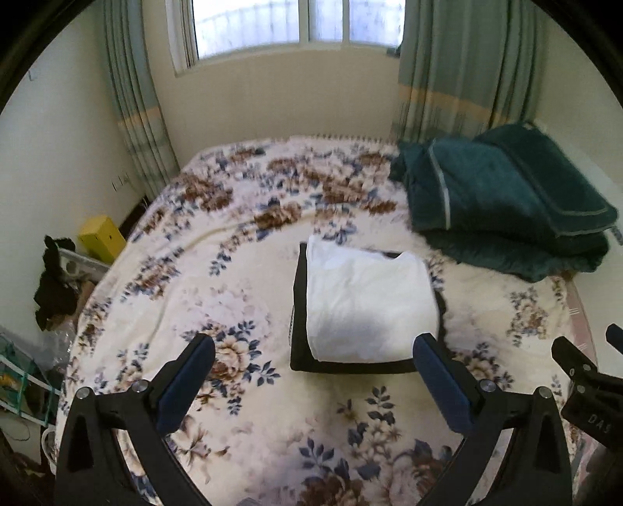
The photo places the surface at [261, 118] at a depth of 117.2 cm.
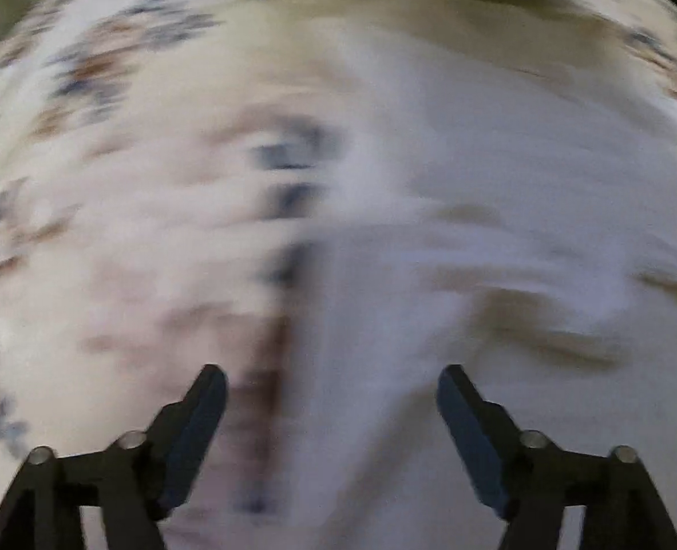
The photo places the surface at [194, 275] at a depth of 20.3 cm.
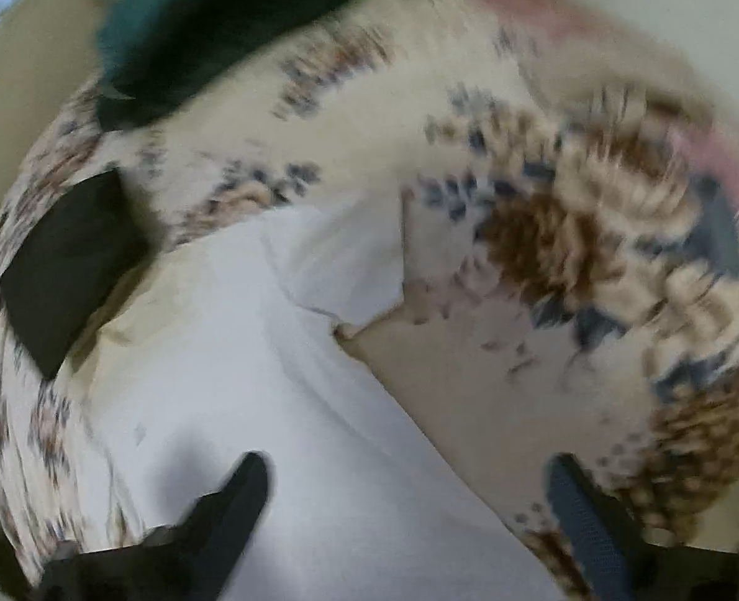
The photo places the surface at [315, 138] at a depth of 41.6 cm.
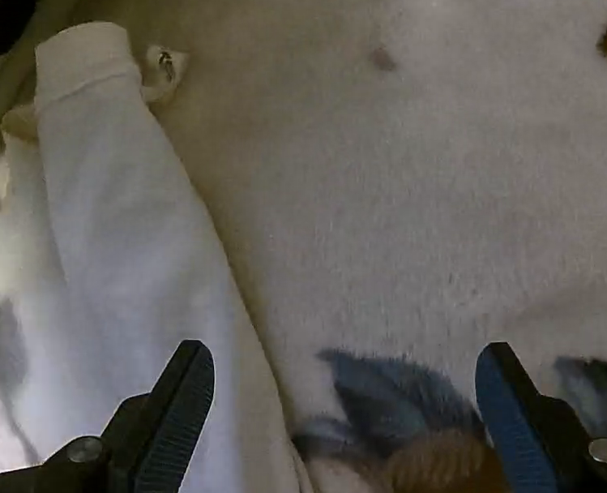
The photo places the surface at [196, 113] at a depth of 21.0 cm.
